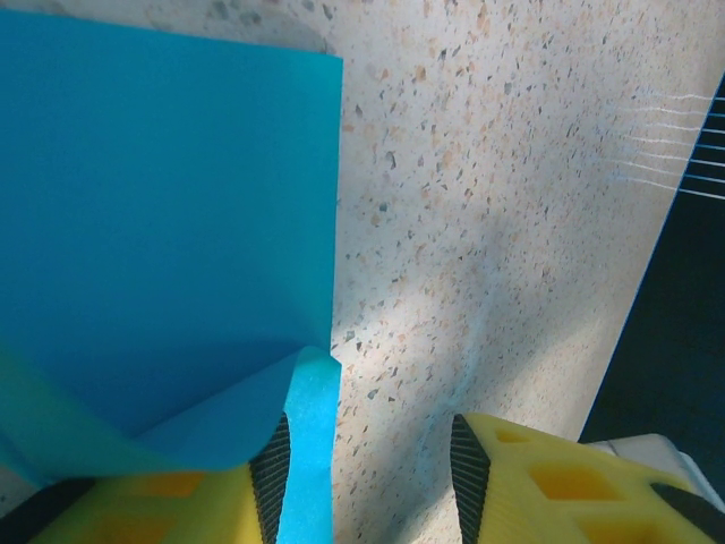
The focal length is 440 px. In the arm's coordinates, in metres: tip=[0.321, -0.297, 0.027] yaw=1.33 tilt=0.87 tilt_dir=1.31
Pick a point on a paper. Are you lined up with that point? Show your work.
Paper: at (170, 161)
Where the gripper would land if it went straight down: (321, 401)
Offset right in the picture ≈ -0.023 m
Offset up in the picture ≈ 0.059 m
Picture right, in the arm's axes = (cos(yaw), sin(yaw)) = (cos(1.33), sin(1.33)) = (0.238, 0.971)
Picture up, in the arm's axes = (-sin(yaw), cos(yaw)) = (-0.971, 0.238)
Move = offset right * picture right + offset up * picture up = -0.023 * (0.238, 0.971) + 0.059 * (-0.971, 0.238) = (-0.063, -0.008) m
Goal = tip + move = (0.321, -0.297) + (-0.063, -0.008) = (0.258, -0.305) m
Length of the move = sqrt((-0.063)^2 + (-0.008)^2) = 0.064 m
Lined up (within 0.02 m)? 0.064 >= 0.02, so no
